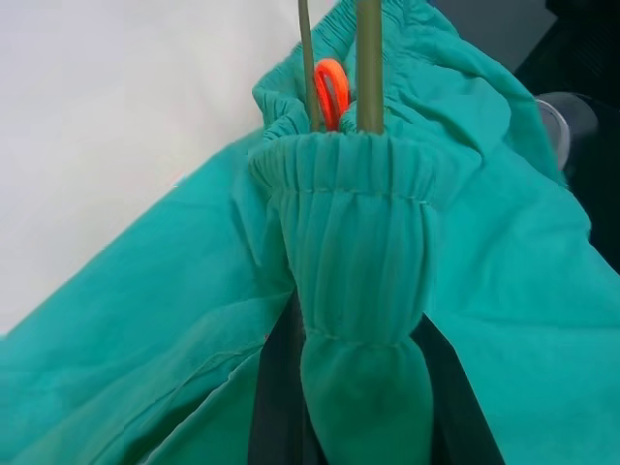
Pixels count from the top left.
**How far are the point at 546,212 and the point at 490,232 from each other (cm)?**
roughly 2.3 centimeters

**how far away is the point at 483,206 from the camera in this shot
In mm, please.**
roughly 133 millimeters

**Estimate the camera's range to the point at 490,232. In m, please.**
roughly 0.128 meters

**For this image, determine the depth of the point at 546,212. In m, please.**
roughly 0.132 meters

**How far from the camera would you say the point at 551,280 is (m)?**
roughly 0.119 meters

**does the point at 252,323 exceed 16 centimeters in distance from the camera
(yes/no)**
no

